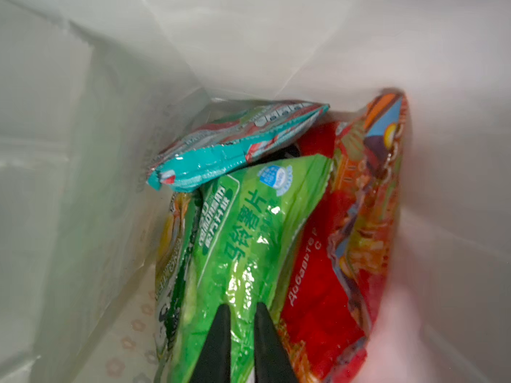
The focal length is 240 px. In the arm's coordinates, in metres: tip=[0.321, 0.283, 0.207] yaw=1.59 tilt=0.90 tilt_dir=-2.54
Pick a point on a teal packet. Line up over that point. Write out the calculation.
Teal packet: at (223, 151)
Where the gripper would land: (255, 307)
Gap right in the picture ≈ -0.028 m
Gap up in the picture ≈ 0.076 m
Picture right, in the arm's axes = (cos(yaw), sin(yaw)) = (cos(1.59), sin(1.59)) = (-0.019, 1.000)
Picture up, in the arm's axes = (-sin(yaw), cos(yaw)) = (-1.000, -0.019)
Move = gap right × picture right + gap up × picture up = -0.028 × (-0.019, 1.000) + 0.076 × (-1.000, -0.019) = (-0.075, -0.029) m
New position = tip + move = (0.321, 0.283) + (-0.075, -0.029) = (0.246, 0.254) m
Distance to move = √((-0.075)² + (-0.029)²) = 0.080 m
Lined up before the move (within 0.02 m)? 0.080 ≥ 0.02, so no
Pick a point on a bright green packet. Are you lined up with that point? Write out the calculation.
Bright green packet: at (246, 234)
Where the gripper would land: (255, 307)
Gap right in the picture ≈ -0.002 m
Gap up in the picture ≈ 0.029 m
Picture right, in the arm's axes = (cos(yaw), sin(yaw)) = (cos(1.59), sin(1.59)) = (-0.019, 1.000)
Picture up, in the arm's axes = (-sin(yaw), cos(yaw)) = (-1.000, -0.019)
Move = gap right × picture right + gap up × picture up = -0.002 × (-0.019, 1.000) + 0.029 × (-1.000, -0.019) = (-0.029, -0.003) m
New position = tip + move = (0.321, 0.283) + (-0.029, -0.003) = (0.292, 0.280) m
Distance to move = √((-0.029)² + (-0.003)²) = 0.029 m
Lined up (within 0.02 m)? 0.029 ≥ 0.02, so no
